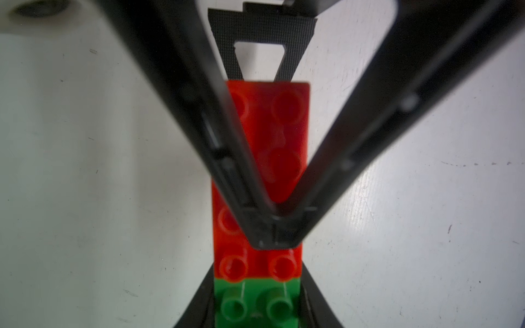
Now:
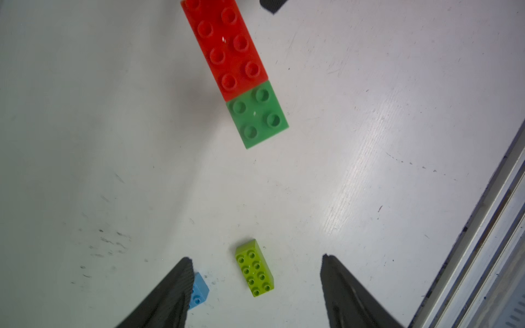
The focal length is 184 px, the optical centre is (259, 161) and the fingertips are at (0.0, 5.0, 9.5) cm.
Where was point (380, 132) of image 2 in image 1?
[428, 140]
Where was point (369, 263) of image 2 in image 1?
[451, 294]
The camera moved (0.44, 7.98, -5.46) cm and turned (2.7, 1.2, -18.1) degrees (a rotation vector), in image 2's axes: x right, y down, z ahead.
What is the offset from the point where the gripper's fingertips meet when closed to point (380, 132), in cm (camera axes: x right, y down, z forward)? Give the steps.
Same point in image 1: (428, 140)
Lens distortion: small
With the camera's turn undone = (428, 140) rotated by (-2.7, -1.2, 18.1) degrees = (418, 201)
Parallax in y = 201 - 132 = 69 px
Pixels from centre = 201 - 161 = 40 px
Depth = (focal length * move down - pixels from centre * move ahead) / parallax = (184 * 7.98 - 40 * (-5.46)) / 69 = (1468.32 - (-218.4)) / 69 = 1686.72 / 69 = 24.4 cm
Right of the camera ~ 16.0 cm
Down from the camera ~ -3.6 cm
Offset = (right, down, depth) - fingertips = (16.0, -3.6, 24.4) - (0.0, 5.0, 9.5) = (16.0, -8.6, 14.9) cm
Would the fingertips close on that exact spot? no
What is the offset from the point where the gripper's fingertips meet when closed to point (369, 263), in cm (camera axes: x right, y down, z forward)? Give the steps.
Same point in image 1: (451, 294)
Lens distortion: small
With the camera's turn undone = (451, 294) rotated by (-2.7, -1.2, 18.1) degrees = (398, 360)
Parallax in y = 360 - 263 = 97 px
Pixels from centre = 360 - 161 = 199 px
Depth = (focal length * move down - pixels from centre * move ahead) / parallax = (184 * 7.98 - 199 * (-5.46)) / 97 = (1468.32 - (-1086.54)) / 97 = 2554.86 / 97 = 26.3 cm
Right of the camera ~ 15.6 cm
Down from the camera ~ 13.6 cm
Offset = (right, down, depth) - fingertips = (15.6, 13.6, 26.3) - (0.0, 5.0, 9.5) = (15.6, 8.6, 16.8) cm
Would the fingertips close on that exact spot? no
